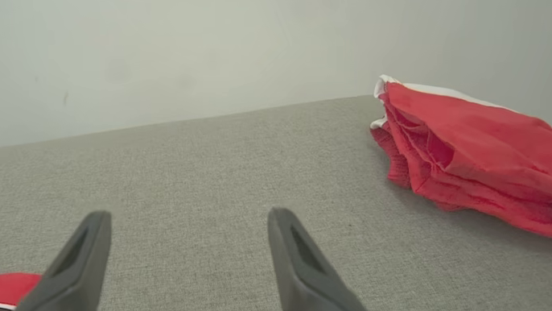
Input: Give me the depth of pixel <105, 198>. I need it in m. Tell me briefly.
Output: Pixel <105, 198> appears at a camera distance of 0.30m.
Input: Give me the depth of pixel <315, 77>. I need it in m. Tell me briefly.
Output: Pixel <315, 77> appears at a camera distance of 0.65m.
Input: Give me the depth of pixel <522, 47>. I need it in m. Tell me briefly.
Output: Pixel <522, 47> appears at a camera distance of 0.72m.
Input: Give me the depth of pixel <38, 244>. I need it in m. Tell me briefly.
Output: Pixel <38, 244> appears at a camera distance of 0.25m.
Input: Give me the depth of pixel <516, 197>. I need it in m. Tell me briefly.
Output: Pixel <516, 197> appears at a camera distance of 0.27m.
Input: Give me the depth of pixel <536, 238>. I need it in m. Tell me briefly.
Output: Pixel <536, 238> appears at a camera distance of 0.28m.
